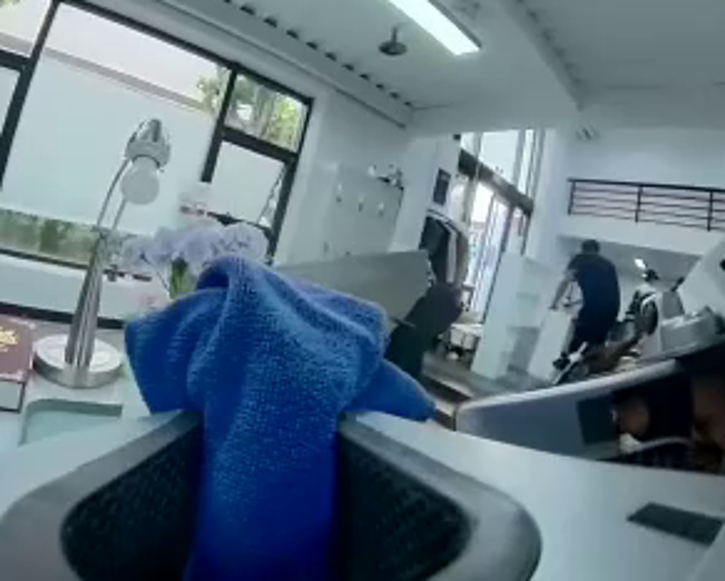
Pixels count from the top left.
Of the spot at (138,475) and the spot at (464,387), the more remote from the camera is the spot at (464,387).
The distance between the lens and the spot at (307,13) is 2.52 m.
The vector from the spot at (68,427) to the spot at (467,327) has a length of 3.96 m.
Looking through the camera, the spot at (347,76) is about 3.42 m away.
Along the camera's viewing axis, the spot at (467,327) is 4.06 m out.
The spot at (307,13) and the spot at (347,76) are 0.94 m apart.
